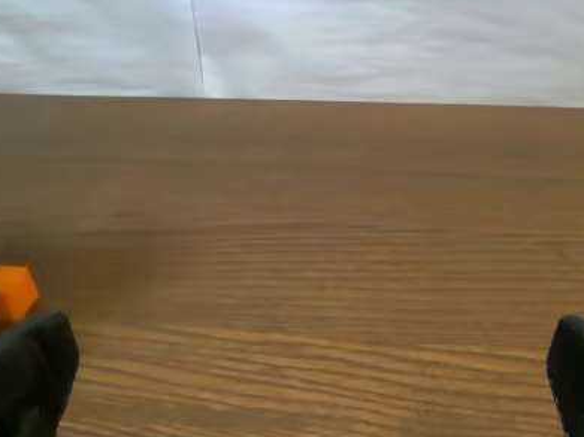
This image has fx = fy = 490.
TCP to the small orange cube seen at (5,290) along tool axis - 6.9 inches
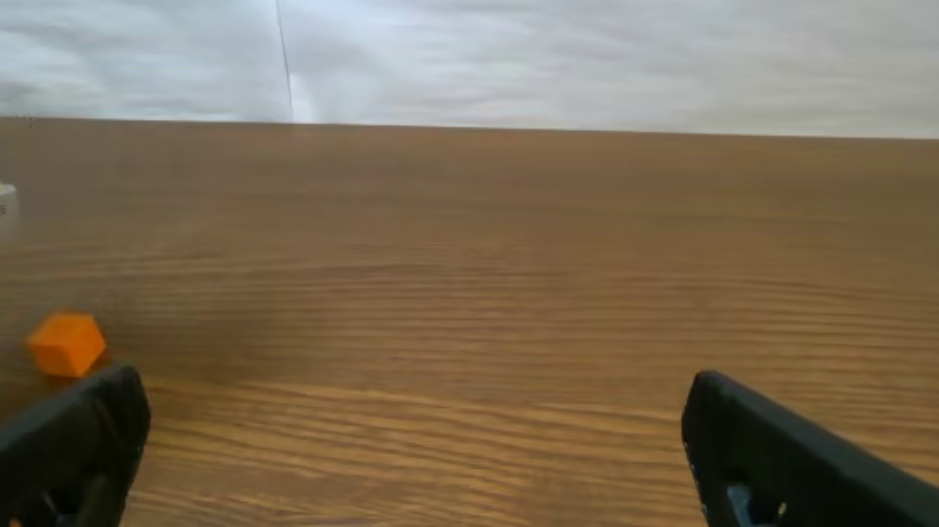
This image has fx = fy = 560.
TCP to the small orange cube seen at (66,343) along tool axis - 6.9 inches
